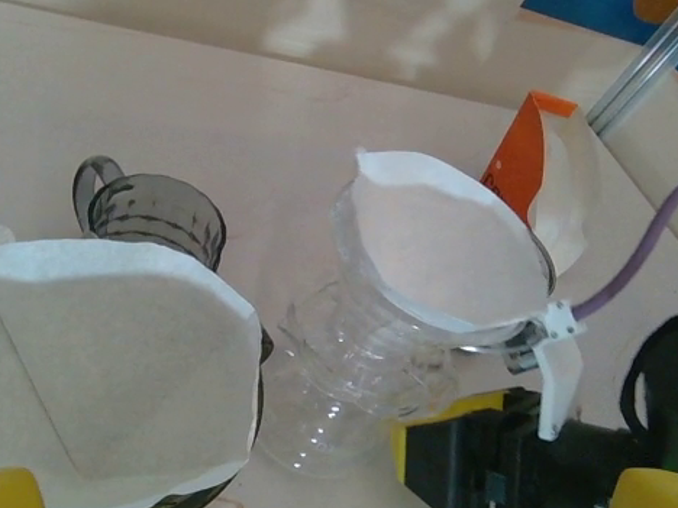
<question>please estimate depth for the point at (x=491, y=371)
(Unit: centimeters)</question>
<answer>From where the picture was taken, the point at (x=491, y=371) is about 48.0 centimeters away.</answer>
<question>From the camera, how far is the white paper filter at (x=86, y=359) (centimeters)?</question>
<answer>Looking through the camera, the white paper filter at (x=86, y=359) is about 20.2 centimeters away.</answer>
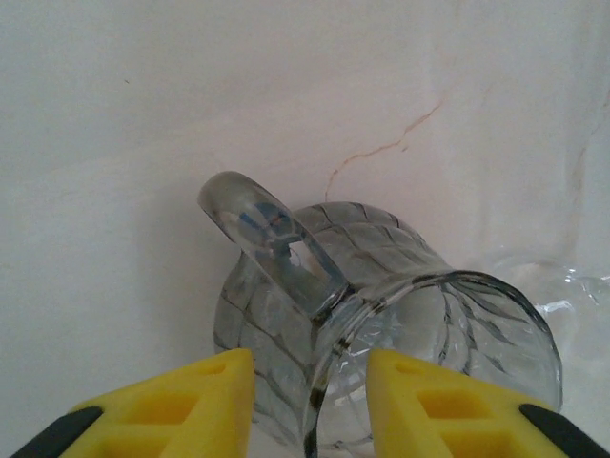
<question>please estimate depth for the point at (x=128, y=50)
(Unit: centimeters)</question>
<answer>From where the picture was taken, the point at (x=128, y=50) is about 15.2 centimeters away.</answer>
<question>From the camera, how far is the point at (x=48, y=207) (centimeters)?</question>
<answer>Looking through the camera, the point at (x=48, y=207) is about 14.8 centimeters away.</answer>
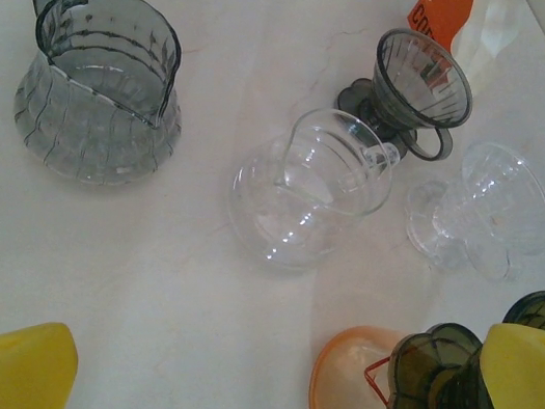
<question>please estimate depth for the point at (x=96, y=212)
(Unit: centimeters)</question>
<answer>From where the picture was taken, the point at (x=96, y=212) is about 28.2 centimeters away.</answer>
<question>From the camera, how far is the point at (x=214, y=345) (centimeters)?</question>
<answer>Looking through the camera, the point at (x=214, y=345) is about 28.3 centimeters away.</answer>
